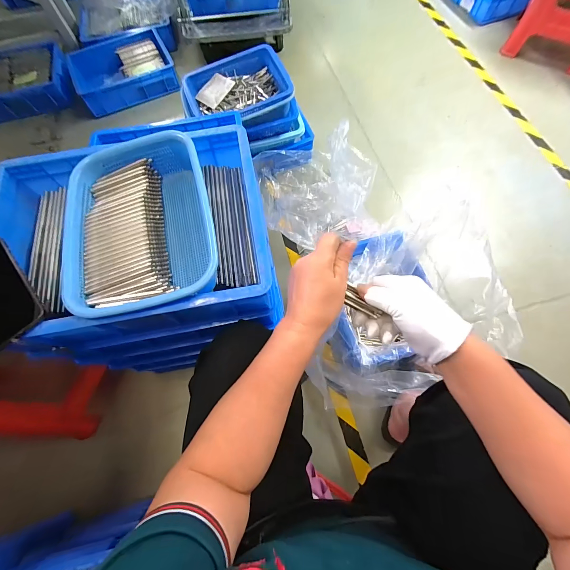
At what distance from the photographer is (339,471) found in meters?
0.707

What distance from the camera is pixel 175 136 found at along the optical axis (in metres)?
0.446

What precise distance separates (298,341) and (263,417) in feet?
0.292

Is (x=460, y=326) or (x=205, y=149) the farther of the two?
(x=205, y=149)

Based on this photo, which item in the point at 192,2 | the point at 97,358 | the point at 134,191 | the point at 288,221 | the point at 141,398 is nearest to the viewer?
the point at 134,191

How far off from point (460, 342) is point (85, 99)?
155.1 centimetres

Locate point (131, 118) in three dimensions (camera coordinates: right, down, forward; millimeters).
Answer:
(-734, -797, 1349)

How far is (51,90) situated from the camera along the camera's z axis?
4.008 ft

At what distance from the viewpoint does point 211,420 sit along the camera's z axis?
314 millimetres

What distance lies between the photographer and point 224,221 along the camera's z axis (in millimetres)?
478

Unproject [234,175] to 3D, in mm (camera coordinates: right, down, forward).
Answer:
(-91, -198, 510)

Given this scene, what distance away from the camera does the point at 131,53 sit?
4.114 ft

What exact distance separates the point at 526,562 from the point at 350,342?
451 millimetres

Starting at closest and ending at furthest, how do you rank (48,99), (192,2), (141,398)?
(141,398) < (192,2) < (48,99)

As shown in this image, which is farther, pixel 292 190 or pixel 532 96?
pixel 532 96

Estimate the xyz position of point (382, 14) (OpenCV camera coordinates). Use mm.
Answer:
(500, -1380, 1441)

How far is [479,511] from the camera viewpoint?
38.2 centimetres

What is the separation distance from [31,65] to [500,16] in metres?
2.062

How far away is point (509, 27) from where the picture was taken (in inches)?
49.57

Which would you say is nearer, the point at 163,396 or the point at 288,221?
the point at 163,396

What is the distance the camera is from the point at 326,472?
70.0 cm

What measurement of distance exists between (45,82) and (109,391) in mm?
1344

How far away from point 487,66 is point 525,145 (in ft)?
1.601
